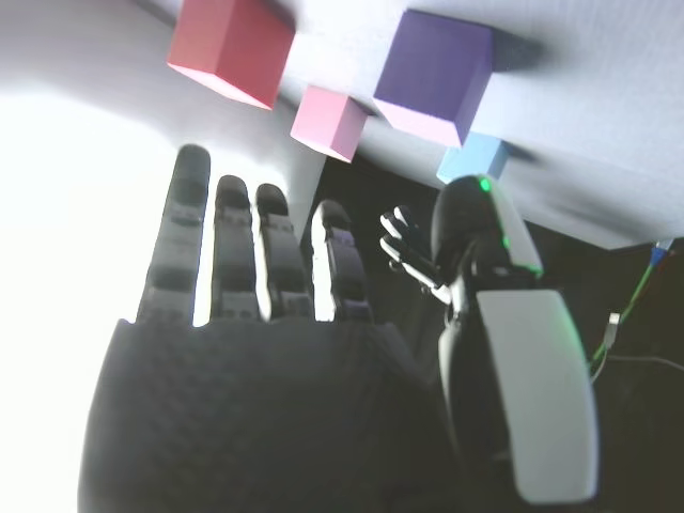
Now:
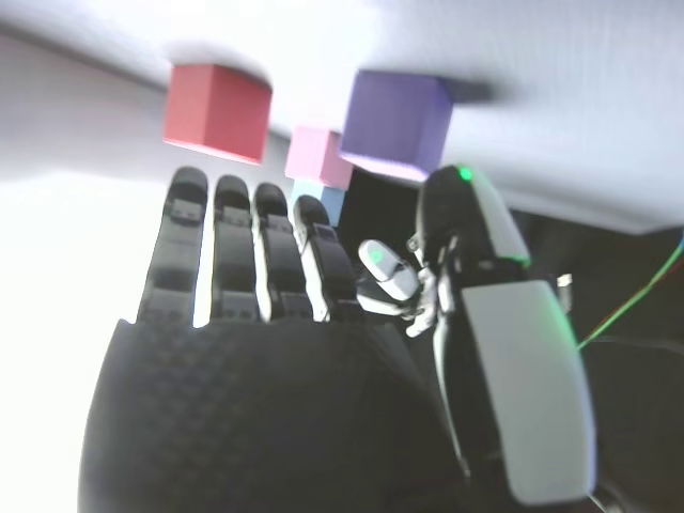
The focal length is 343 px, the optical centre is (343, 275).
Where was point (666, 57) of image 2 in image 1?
out of view
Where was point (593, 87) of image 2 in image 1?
[654, 61]
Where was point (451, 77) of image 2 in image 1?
[505, 32]
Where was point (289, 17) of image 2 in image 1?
out of view
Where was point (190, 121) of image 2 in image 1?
[204, 47]
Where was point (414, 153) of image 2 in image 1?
[455, 110]
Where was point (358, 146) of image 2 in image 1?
[395, 95]
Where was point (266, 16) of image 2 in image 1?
out of view
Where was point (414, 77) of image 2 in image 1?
[466, 26]
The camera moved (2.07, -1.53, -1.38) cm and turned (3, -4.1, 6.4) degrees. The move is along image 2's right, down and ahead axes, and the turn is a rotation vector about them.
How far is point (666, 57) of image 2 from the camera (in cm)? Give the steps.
Same point in image 1: out of view, so can't triangulate
Depth by eye ≈ 10.8 cm
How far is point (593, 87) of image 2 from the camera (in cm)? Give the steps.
Same point in image 1: (654, 61)
Lens distortion: too large to triangulate
Depth by eye ≈ 14.3 cm
